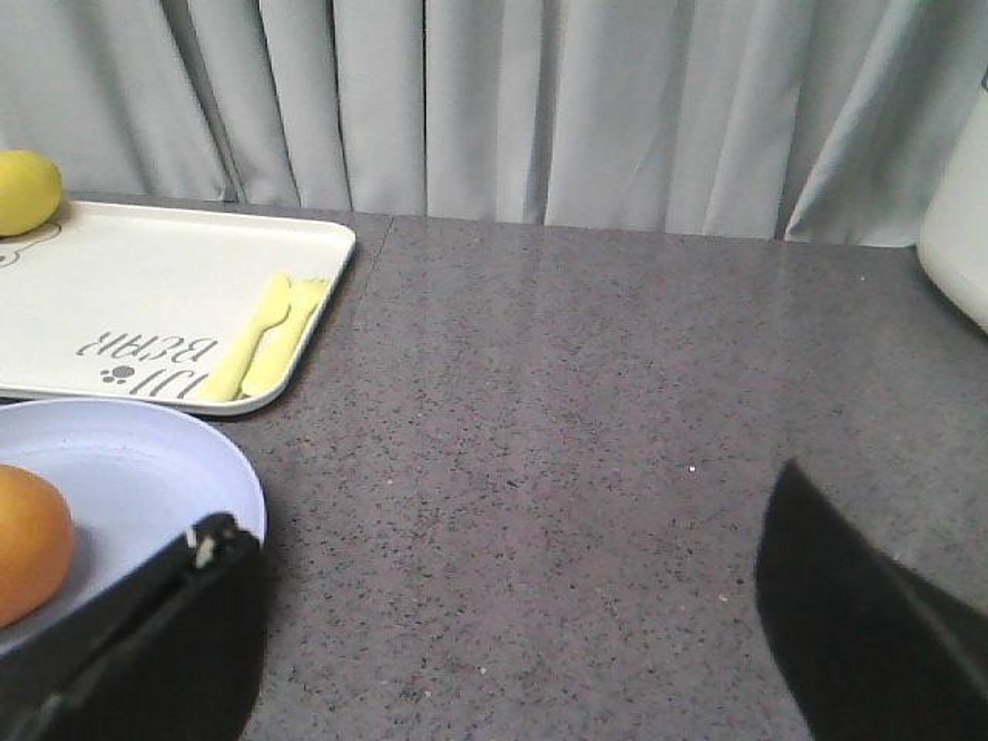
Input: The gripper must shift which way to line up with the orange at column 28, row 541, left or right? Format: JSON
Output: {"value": "left"}
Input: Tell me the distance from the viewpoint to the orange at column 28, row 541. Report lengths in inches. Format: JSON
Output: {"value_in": 12.5}
